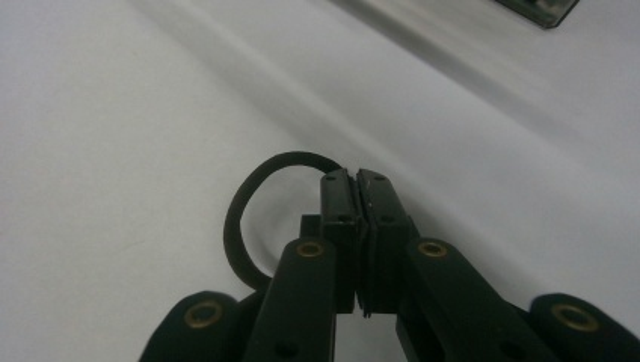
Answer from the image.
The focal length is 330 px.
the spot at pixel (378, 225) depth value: 7.7 cm
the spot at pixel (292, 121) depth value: 14.5 cm
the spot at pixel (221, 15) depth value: 16.5 cm
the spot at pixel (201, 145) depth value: 14.3 cm
